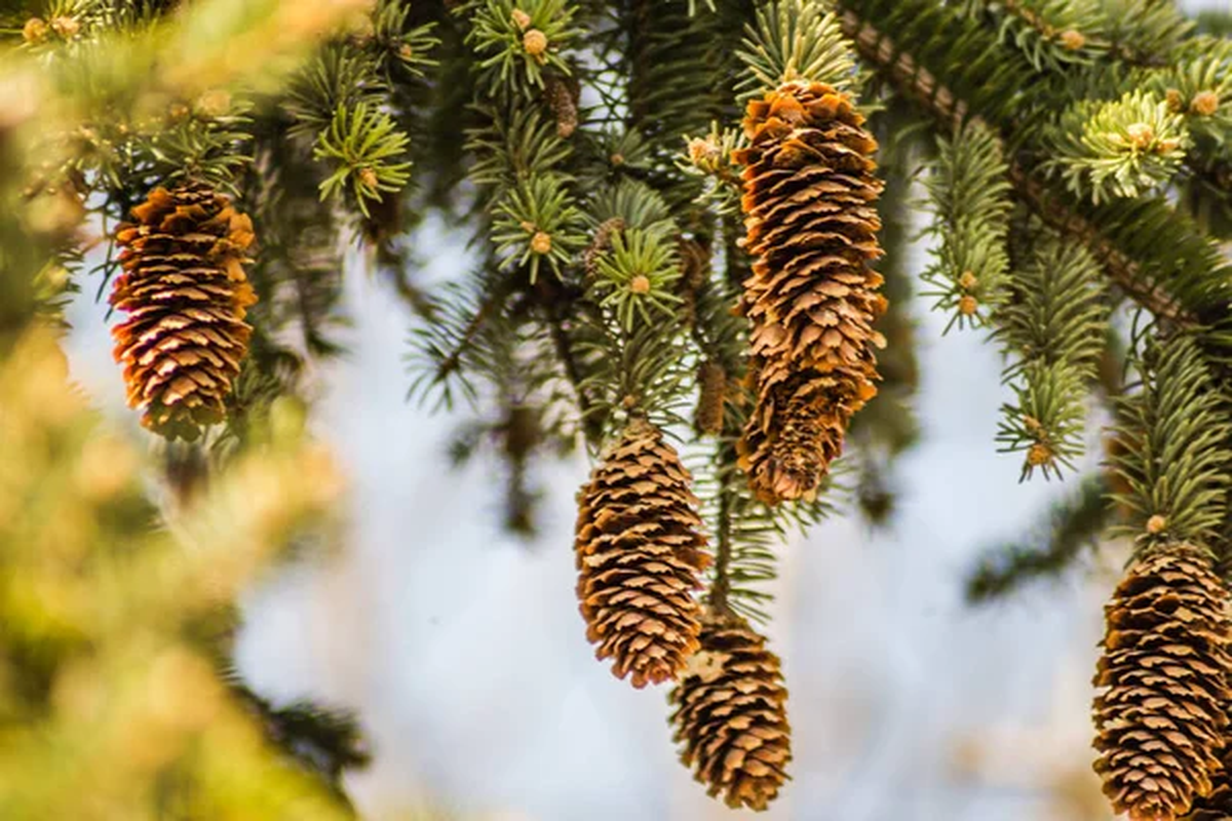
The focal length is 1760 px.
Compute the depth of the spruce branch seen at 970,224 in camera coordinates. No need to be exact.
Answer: The depth is 48 centimeters.
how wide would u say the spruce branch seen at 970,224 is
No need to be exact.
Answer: Around 2 centimeters, I'd say.
